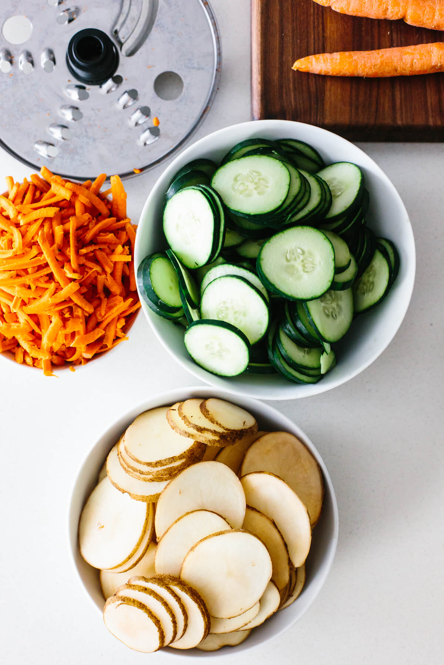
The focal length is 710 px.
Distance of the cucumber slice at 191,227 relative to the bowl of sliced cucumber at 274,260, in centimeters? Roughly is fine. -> ~6 cm
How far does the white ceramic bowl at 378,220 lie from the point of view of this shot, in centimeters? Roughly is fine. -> ~49 cm
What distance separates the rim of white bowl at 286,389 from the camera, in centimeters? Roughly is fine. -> ~47 cm
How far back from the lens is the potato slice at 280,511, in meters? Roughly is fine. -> ~0.48 m
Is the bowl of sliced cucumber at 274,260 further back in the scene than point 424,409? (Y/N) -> N
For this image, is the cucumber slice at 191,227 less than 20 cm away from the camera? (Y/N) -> N
